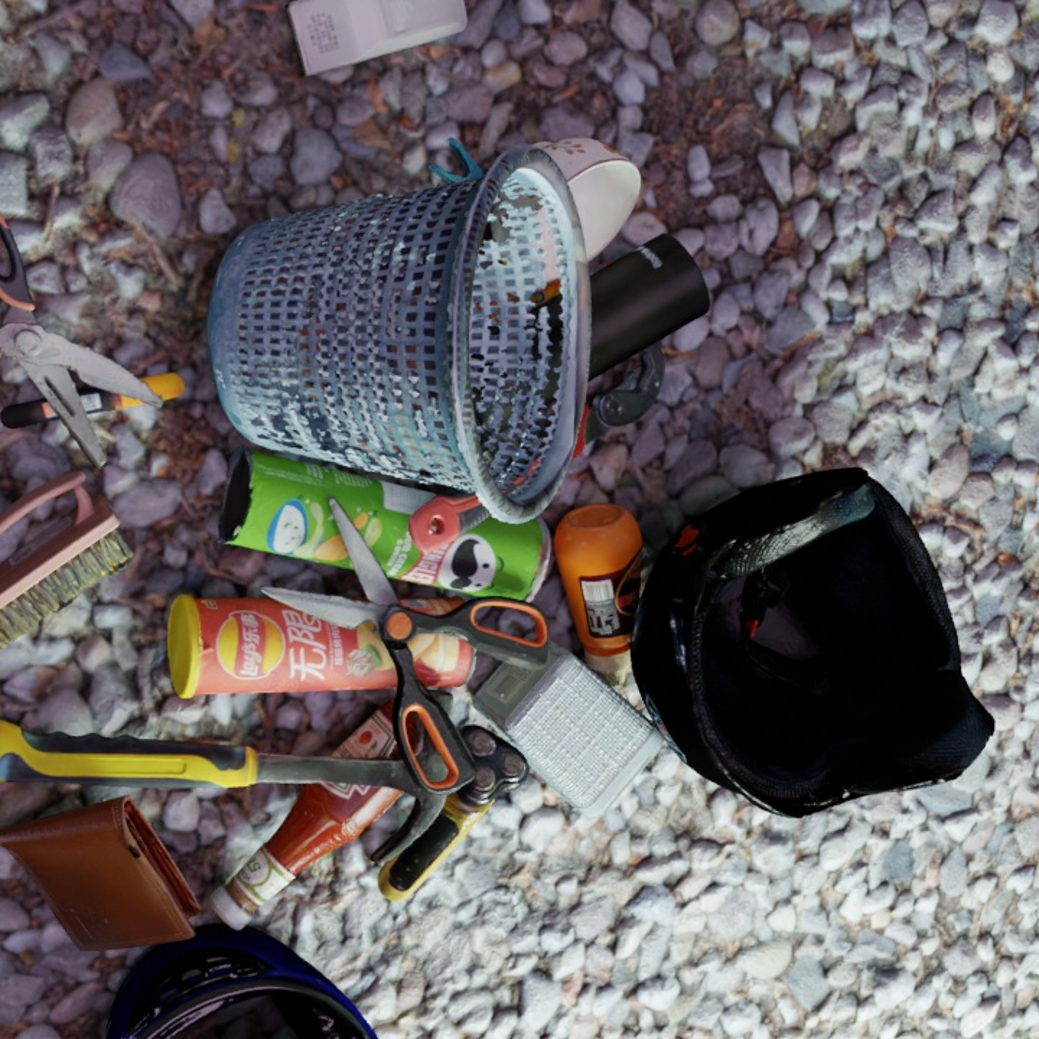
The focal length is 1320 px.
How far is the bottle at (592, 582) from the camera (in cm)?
103.7
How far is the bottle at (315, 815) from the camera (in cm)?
99.1
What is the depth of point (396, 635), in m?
0.912
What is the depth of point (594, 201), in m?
0.908
